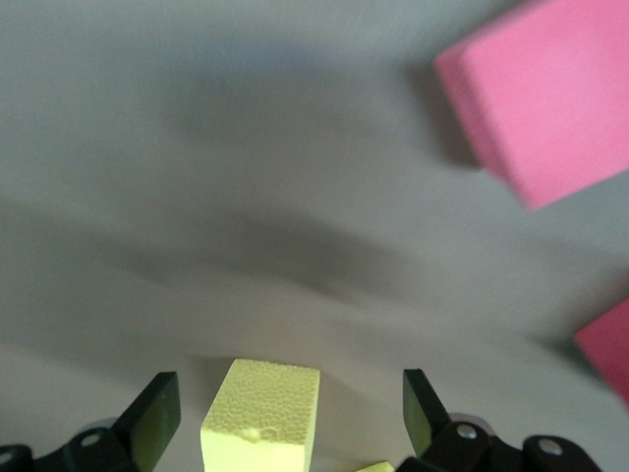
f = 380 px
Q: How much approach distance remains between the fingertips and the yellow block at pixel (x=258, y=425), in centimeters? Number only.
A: 4.3
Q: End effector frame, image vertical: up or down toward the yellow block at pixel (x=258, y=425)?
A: down
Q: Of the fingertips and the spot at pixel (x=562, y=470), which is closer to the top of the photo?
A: the fingertips
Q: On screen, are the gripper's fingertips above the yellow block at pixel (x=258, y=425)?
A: yes
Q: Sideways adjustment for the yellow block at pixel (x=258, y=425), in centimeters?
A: 2.1 to the left
